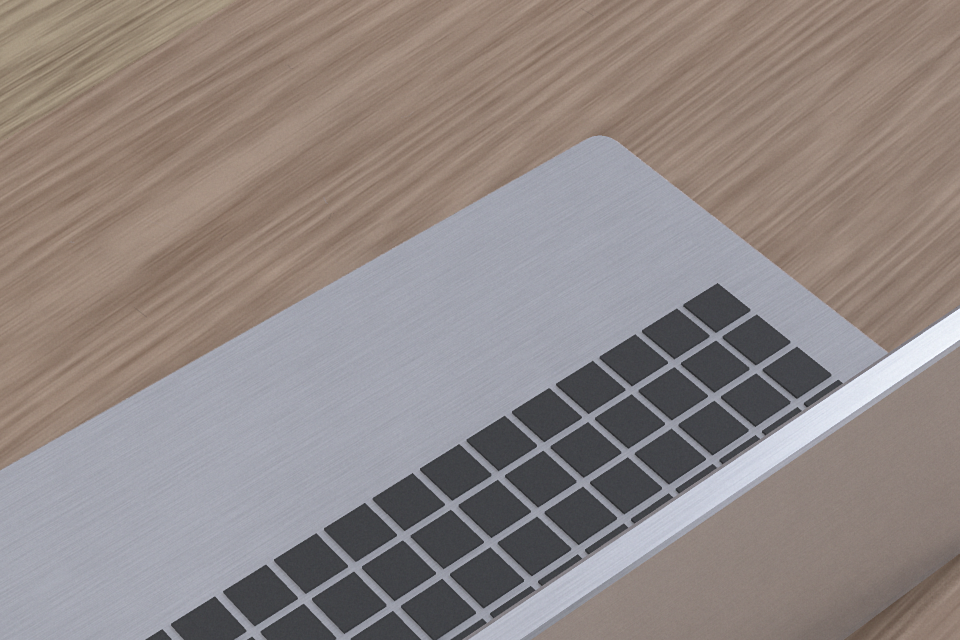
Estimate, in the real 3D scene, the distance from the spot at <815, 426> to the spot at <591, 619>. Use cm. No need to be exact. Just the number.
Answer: 7
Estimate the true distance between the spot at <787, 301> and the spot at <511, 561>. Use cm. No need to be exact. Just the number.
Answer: 15
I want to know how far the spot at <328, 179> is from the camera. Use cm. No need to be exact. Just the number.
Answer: 84
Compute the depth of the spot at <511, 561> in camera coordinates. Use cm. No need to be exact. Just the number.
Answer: 71
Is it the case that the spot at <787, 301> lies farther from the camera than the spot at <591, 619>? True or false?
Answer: true
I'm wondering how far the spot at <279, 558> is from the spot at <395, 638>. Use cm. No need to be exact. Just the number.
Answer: 5
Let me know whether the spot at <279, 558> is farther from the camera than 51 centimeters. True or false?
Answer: true
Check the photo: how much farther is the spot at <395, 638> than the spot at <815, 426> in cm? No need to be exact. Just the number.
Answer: 18
